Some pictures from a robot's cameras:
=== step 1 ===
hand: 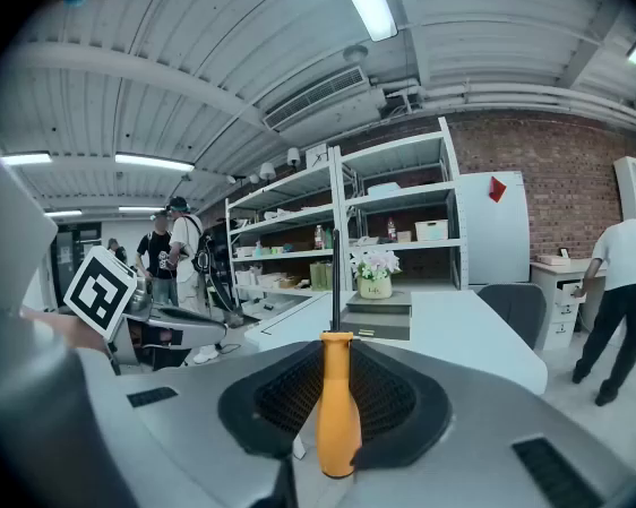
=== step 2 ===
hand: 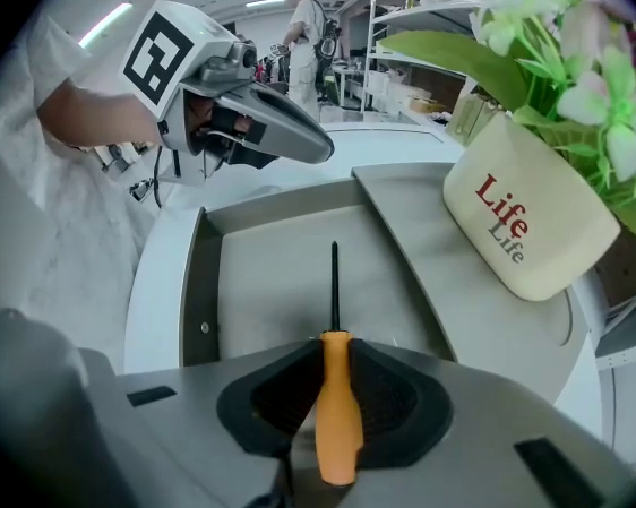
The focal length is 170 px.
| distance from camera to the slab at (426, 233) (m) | 0.10 |
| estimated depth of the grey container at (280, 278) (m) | 0.14 |
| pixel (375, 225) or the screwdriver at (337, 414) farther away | pixel (375, 225) |
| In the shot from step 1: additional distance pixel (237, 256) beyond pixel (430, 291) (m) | 1.49 |
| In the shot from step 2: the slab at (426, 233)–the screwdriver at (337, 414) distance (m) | 0.13 |
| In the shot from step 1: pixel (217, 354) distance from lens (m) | 1.57 |
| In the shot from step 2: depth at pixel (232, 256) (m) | 0.15 |
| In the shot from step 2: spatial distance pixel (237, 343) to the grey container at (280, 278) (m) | 0.06 |
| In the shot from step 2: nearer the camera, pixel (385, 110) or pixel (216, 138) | pixel (216, 138) |
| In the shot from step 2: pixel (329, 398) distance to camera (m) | 0.09 |
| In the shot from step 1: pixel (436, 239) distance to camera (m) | 1.10 |
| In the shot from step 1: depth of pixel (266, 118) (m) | 1.71 |
